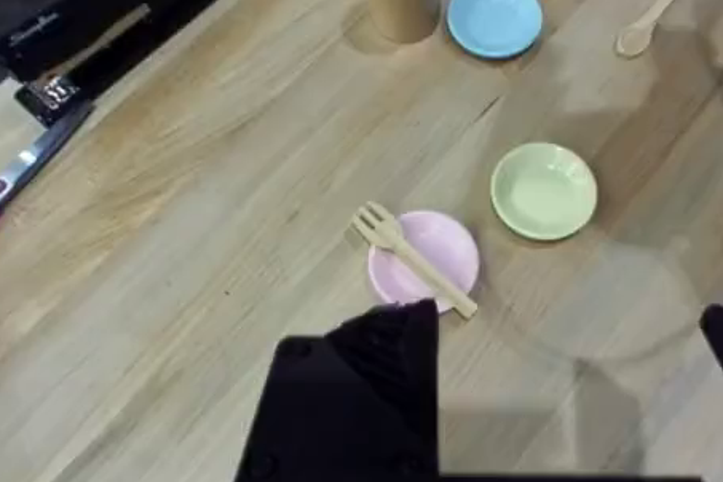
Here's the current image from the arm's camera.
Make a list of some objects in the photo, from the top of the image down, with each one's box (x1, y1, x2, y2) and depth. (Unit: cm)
1. green plate: [490, 142, 597, 241], 44.1 cm
2. wooden fork: [353, 201, 477, 319], 42.1 cm
3. pink plate: [369, 211, 479, 313], 42.6 cm

